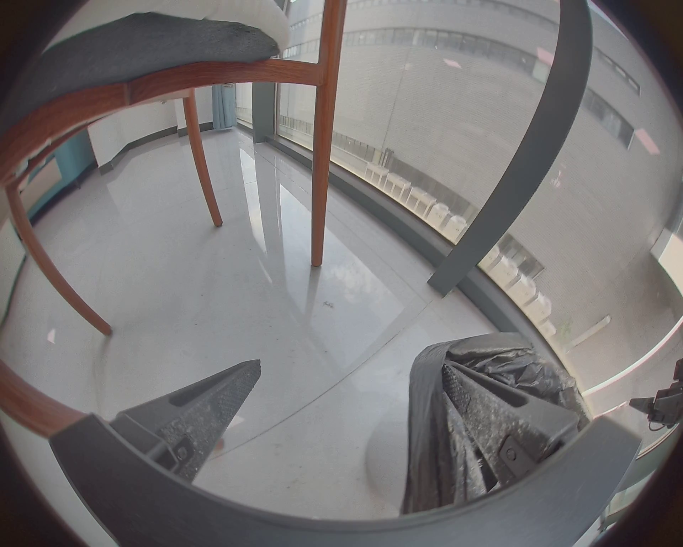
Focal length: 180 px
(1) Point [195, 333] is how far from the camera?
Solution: Seen from the camera, point [195, 333] lies at a depth of 300 mm.
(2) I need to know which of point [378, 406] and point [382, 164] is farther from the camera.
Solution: Checking point [378, 406] against point [382, 164], the farther from the camera turns out to be point [382, 164].
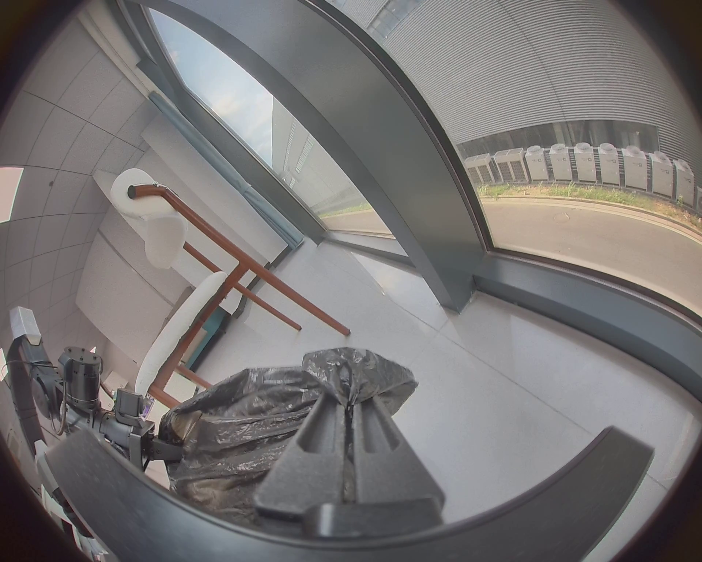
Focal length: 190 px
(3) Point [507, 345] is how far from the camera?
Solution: Seen from the camera, point [507, 345] lies at a depth of 280 mm.
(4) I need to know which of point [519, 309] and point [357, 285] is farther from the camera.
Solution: Checking point [519, 309] against point [357, 285], the farther from the camera turns out to be point [357, 285].
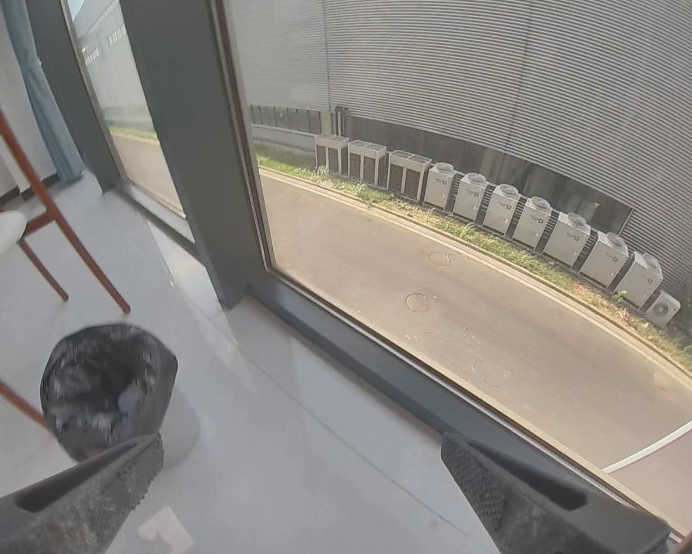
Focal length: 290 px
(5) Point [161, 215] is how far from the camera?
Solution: Seen from the camera, point [161, 215] lies at a depth of 1099 mm.
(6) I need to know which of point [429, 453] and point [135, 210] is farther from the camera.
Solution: Checking point [429, 453] against point [135, 210], the farther from the camera turns out to be point [135, 210].
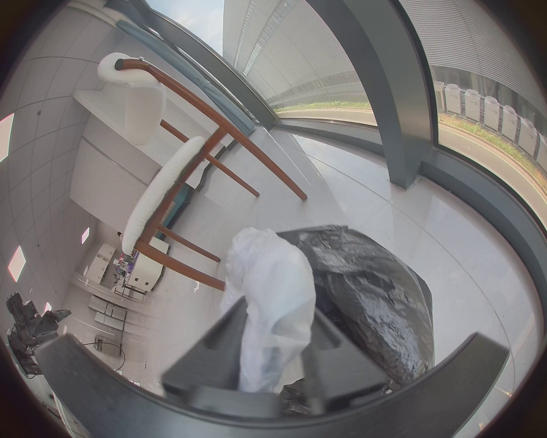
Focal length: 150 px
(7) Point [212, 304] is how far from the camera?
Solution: Seen from the camera, point [212, 304] lies at a depth of 622 mm.
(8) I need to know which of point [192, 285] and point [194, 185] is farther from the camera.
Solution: Checking point [192, 285] against point [194, 185], the farther from the camera turns out to be point [194, 185].
